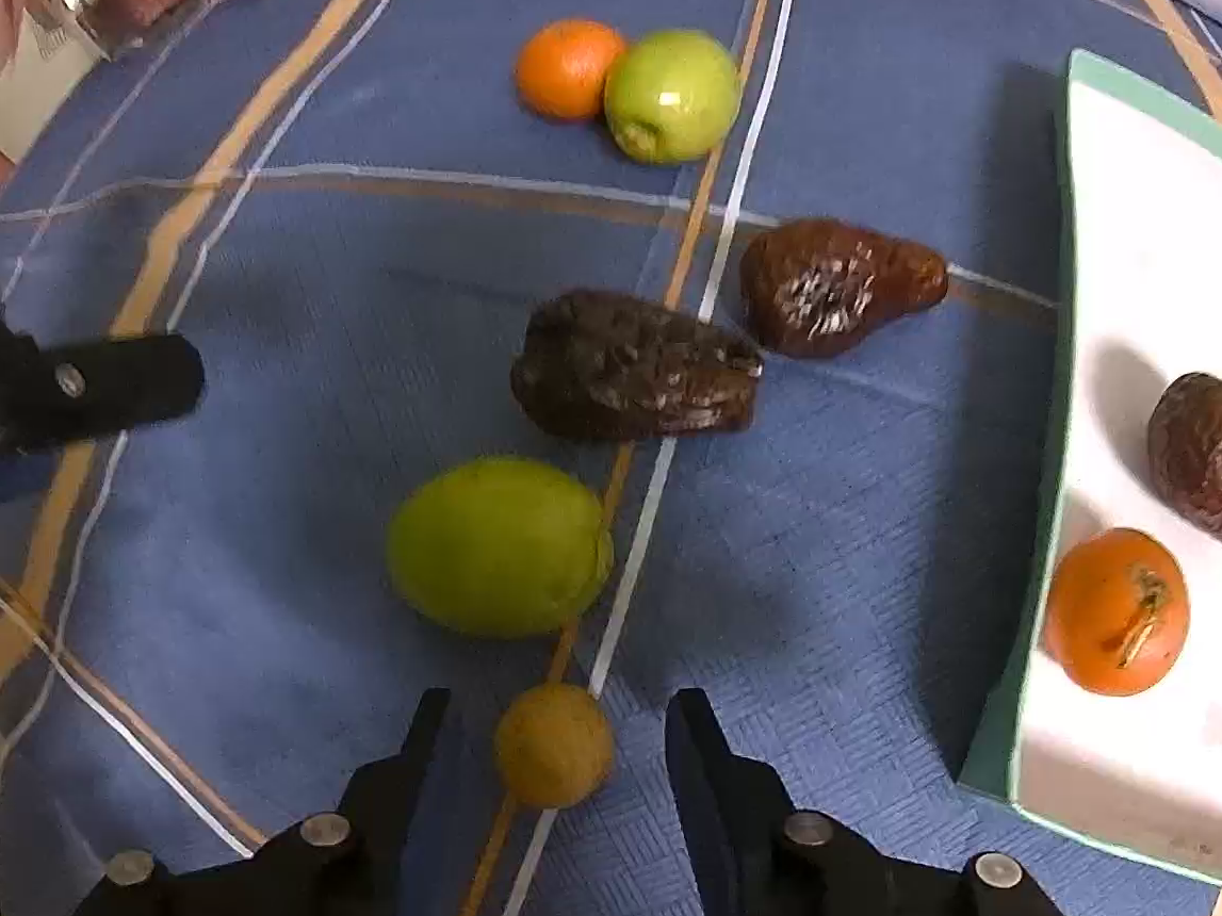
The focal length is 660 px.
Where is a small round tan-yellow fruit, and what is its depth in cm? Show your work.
Location: (551, 737)
Edge pixels: (494, 746), (613, 746)
Apparent size = 613 - 494 = 119 px
True size ≈ 2.4 cm
Depth = focal length × true size / apparent size = 660 × 2.4 / 119 = 13.3 cm
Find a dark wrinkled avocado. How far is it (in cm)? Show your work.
Location: (611, 366)
Edge pixels: (522, 352), (755, 398)
Apparent size = √((755 - 522)² + (398 - 352)²) = 237 px
True size ≈ 5.1 cm
Depth = focal length × true size / apparent size = 660 × 5.1 / 237 = 14.2 cm
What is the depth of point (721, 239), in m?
0.16
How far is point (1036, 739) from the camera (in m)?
0.11
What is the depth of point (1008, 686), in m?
0.10
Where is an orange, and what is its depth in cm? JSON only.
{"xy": [563, 64], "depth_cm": 16.2}
